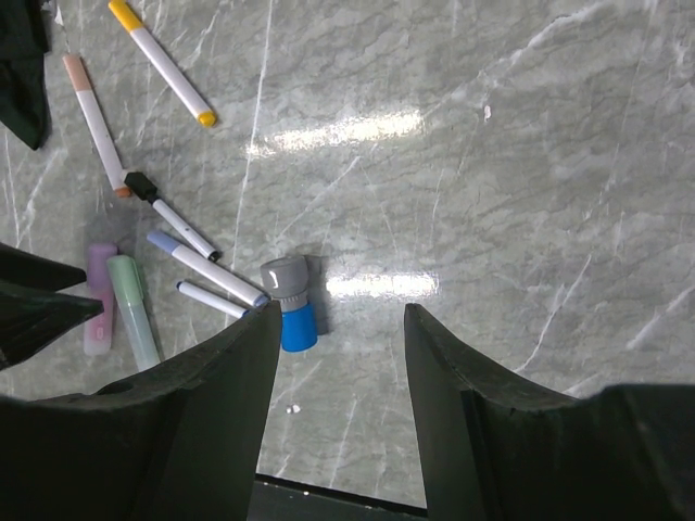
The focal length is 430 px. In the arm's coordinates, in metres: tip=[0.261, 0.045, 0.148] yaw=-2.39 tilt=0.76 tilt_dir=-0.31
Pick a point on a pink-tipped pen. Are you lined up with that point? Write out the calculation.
Pink-tipped pen: pixel (96, 122)
Going straight down, the gripper lands at: (440, 241)
Offset right in the picture ≈ -0.293 m
Offset up in the picture ≈ 0.083 m
Picture right, in the arm's axes = (cos(yaw), sin(yaw)) = (cos(-2.39), sin(-2.39)) = (-0.731, -0.683)
Picture up, in the arm's axes = (-sin(yaw), cos(yaw)) = (0.683, -0.731)
Move = offset right * picture right + offset up * picture up = -0.293 * (-0.731, -0.683) + 0.083 * (0.683, -0.731) = (0.271, 0.139) m
New position = tip + move = (0.261, 0.045) + (0.271, 0.139) = (0.532, 0.184) m
Length of the move = sqrt(0.271^2 + 0.139^2) = 0.305 m
Lined up (within 0.02 m)? 0.305 >= 0.02, so no
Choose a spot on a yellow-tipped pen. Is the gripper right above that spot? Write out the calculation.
Yellow-tipped pen: pixel (164, 61)
Going straight down, the gripper lands at: (440, 241)
Offset right in the picture ≈ -0.209 m
Offset up in the picture ≈ 0.123 m
Picture right, in the arm's axes = (cos(yaw), sin(yaw)) = (cos(-2.39), sin(-2.39)) = (-0.731, -0.683)
Picture up, in the arm's axes = (-sin(yaw), cos(yaw)) = (0.683, -0.731)
Move = offset right * picture right + offset up * picture up = -0.209 * (-0.731, -0.683) + 0.123 * (0.683, -0.731) = (0.237, 0.053) m
New position = tip + move = (0.261, 0.045) + (0.237, 0.053) = (0.498, 0.098) m
Length of the move = sqrt(0.237^2 + 0.053^2) = 0.243 m
Lined up (within 0.02 m)? 0.243 >= 0.02, so no
